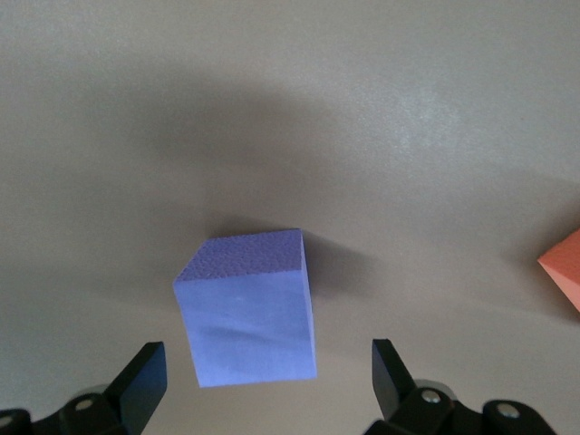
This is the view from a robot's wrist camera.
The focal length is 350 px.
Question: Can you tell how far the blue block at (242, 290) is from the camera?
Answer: Approx. 16.0 cm

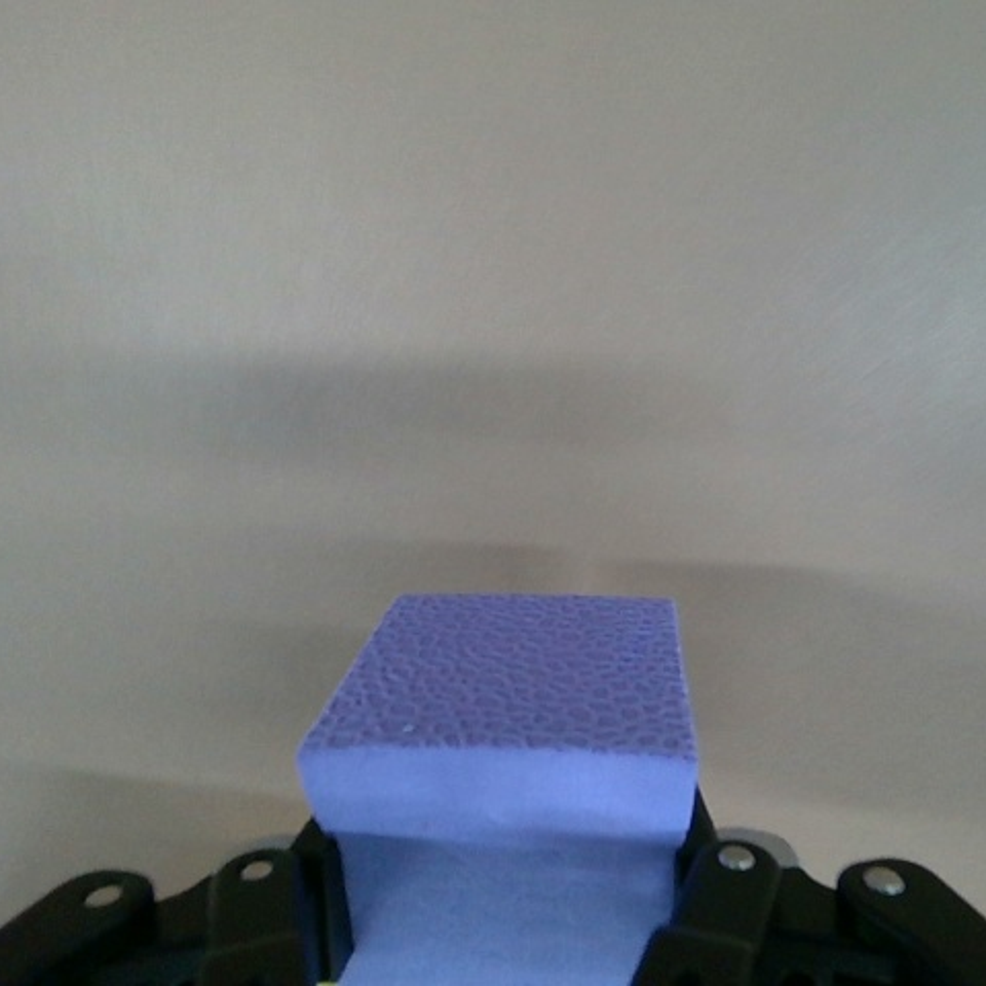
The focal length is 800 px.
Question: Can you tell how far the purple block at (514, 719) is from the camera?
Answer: Approx. 11.9 cm

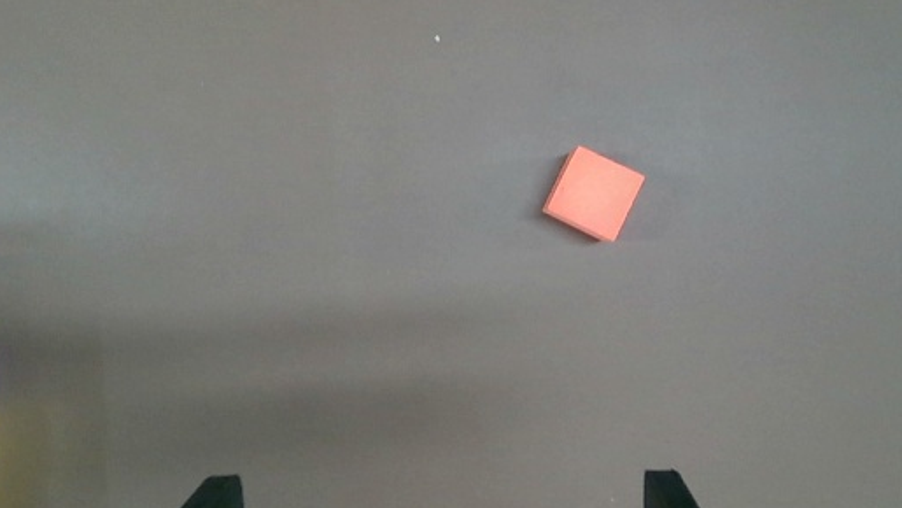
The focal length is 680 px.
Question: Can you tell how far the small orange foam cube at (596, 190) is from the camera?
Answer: Approx. 56.2 cm

